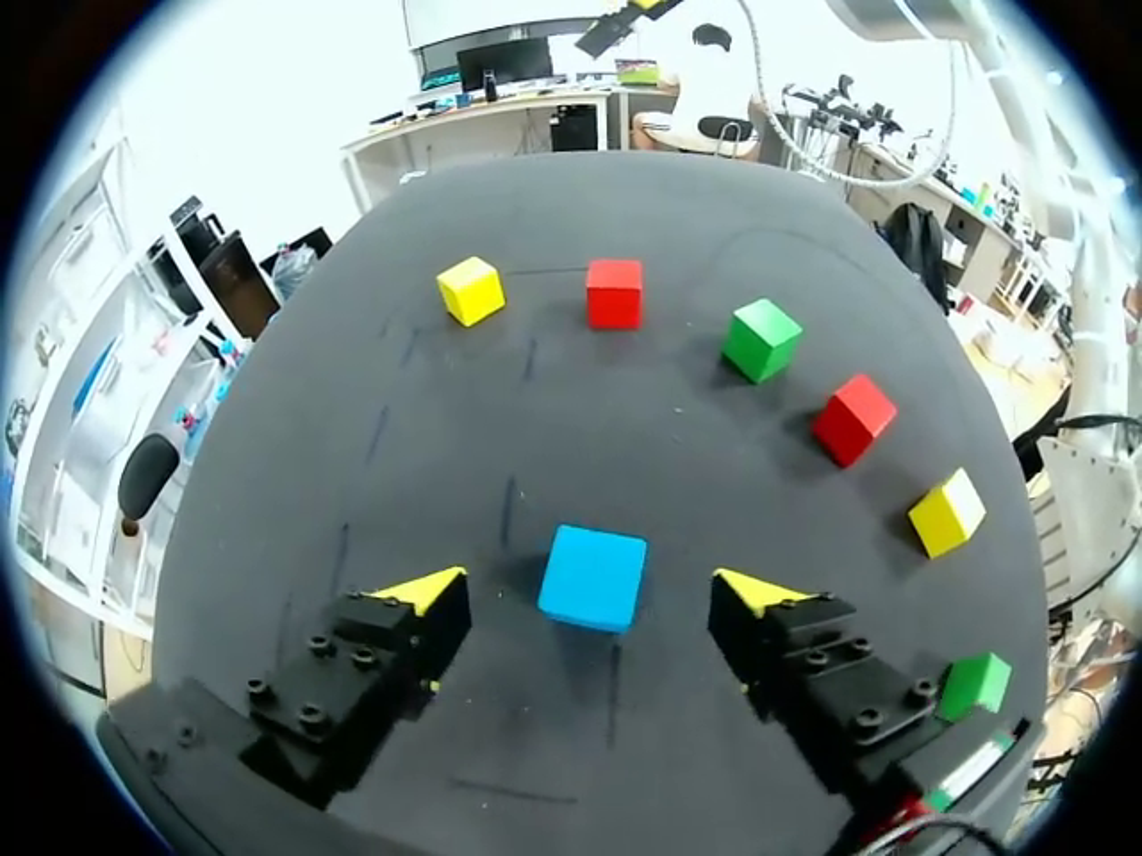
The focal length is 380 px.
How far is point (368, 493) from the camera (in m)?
0.17
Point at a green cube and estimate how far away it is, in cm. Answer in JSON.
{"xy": [762, 337], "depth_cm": 17.0}
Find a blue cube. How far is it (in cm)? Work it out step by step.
Position in the image: (593, 575)
Opposite edges: (546, 569), (637, 588)
Size in pixels = √((637 - 546)² + (588 - 569)²) = 93 px
True size ≈ 3.0 cm
Distance = focal length · true size / size in pixels = 380 · 3.0 / 93 = 12.3 cm
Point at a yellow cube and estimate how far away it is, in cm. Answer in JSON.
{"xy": [470, 286], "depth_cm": 20.7}
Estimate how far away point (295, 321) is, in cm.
26.1
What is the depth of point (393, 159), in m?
2.06
